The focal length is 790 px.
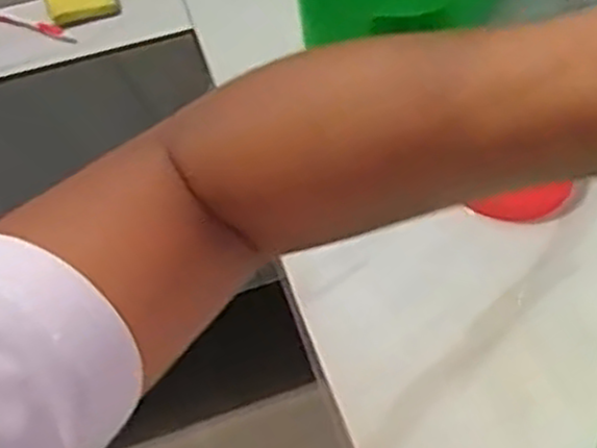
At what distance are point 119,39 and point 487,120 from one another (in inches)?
30.28

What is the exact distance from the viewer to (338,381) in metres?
0.612

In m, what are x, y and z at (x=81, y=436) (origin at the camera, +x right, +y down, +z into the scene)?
(-0.062, 0.061, 0.234)

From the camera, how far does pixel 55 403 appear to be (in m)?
0.224

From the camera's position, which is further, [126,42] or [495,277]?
[126,42]

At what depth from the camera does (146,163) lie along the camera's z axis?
27.3 cm

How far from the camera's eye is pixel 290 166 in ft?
0.778

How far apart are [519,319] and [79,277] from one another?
443mm

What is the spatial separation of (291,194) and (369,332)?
16.20 inches

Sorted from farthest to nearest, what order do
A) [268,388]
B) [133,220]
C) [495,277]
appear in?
[268,388], [495,277], [133,220]

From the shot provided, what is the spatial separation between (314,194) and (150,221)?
0.192 feet

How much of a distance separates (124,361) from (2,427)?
35mm

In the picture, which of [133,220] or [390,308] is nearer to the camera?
[133,220]

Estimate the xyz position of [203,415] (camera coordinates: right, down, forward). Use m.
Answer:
(-0.176, 0.359, 1.514)

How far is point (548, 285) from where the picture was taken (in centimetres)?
62.1

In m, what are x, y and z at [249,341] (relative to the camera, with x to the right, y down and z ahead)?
(-0.081, 0.196, 1.337)

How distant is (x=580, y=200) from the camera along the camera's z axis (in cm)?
66.5

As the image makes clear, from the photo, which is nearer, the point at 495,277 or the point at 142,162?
the point at 142,162

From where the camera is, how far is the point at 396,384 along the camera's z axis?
59.7cm

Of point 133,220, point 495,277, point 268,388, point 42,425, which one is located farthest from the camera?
point 268,388

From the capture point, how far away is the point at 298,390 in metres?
1.538

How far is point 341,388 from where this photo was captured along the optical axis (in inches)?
23.93

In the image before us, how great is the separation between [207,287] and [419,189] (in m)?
0.086
